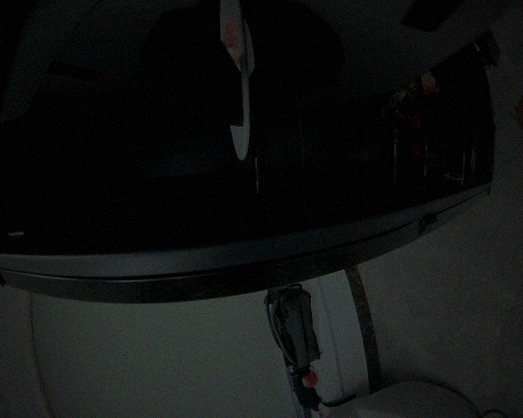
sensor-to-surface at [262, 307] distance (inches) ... 36
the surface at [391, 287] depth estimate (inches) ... 25
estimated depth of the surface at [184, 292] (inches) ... 3
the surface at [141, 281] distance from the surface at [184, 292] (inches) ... 1
